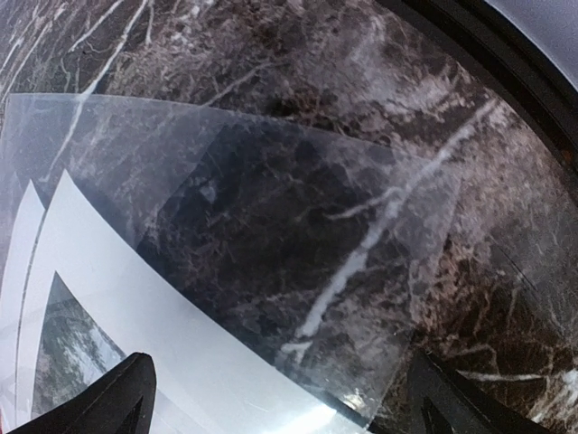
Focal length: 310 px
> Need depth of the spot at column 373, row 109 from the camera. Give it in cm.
~9.8 cm.
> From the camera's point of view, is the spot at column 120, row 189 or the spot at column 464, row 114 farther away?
The spot at column 120, row 189.
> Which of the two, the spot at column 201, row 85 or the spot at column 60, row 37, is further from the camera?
The spot at column 60, row 37.
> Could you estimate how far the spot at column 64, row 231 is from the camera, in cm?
~14.0 cm.
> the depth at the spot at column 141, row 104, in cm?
~12.6 cm.
